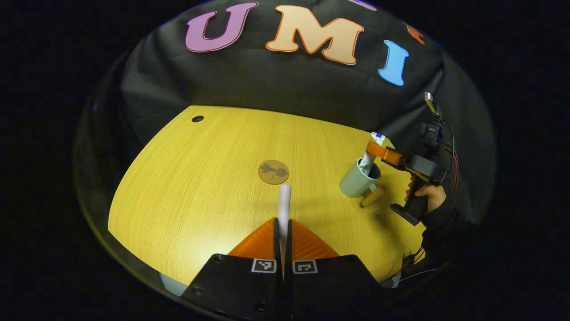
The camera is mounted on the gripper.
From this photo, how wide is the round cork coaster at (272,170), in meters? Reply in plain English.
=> Edge to edge, the round cork coaster at (272,170) spans 0.083 meters.
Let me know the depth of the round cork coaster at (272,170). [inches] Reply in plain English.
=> The z-distance from the camera to the round cork coaster at (272,170) is 15.1 inches.
